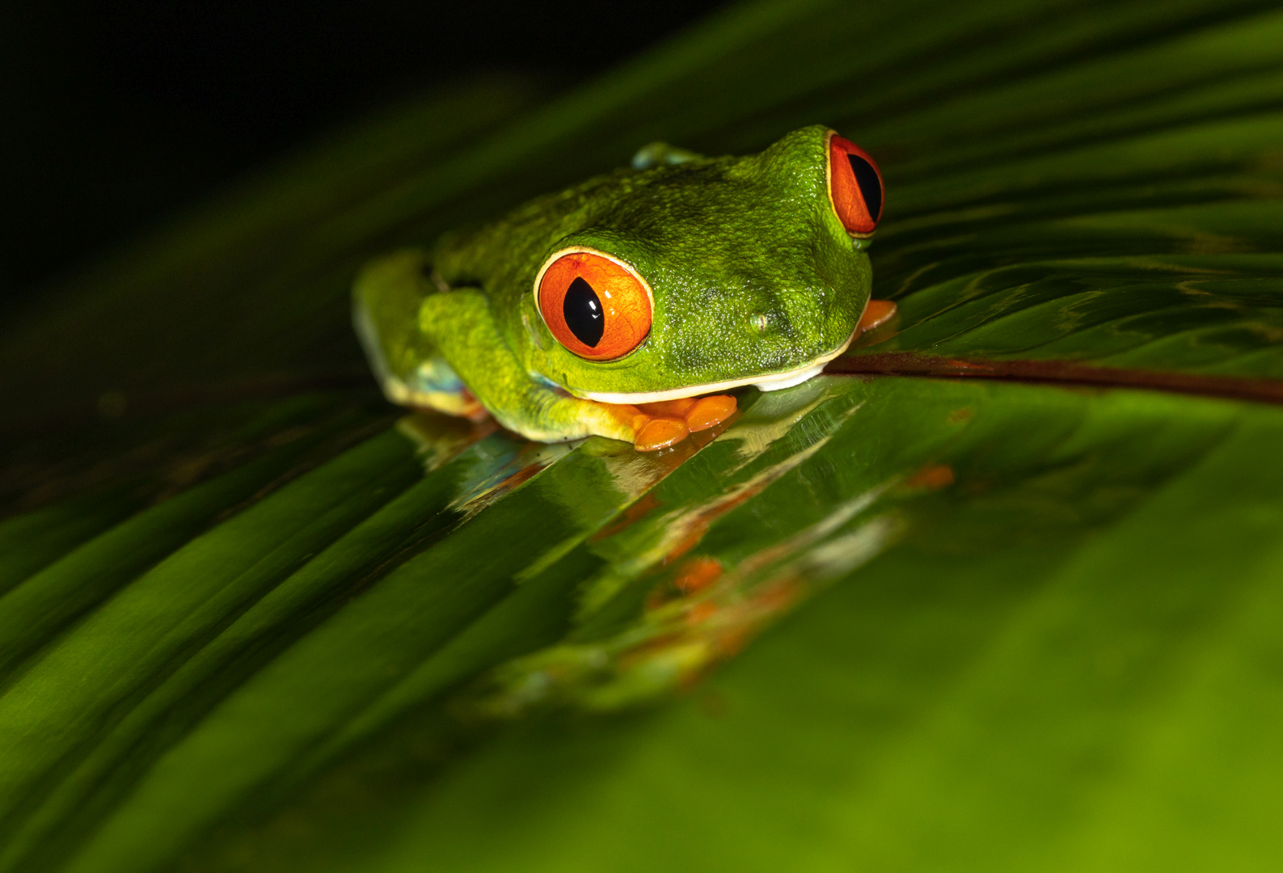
What's the tree frog at (635, 295)'s width? Round it.
0.02 m
Estimate how far from the lens the tree frog at (635, 295) is. Round it.
0.09 m
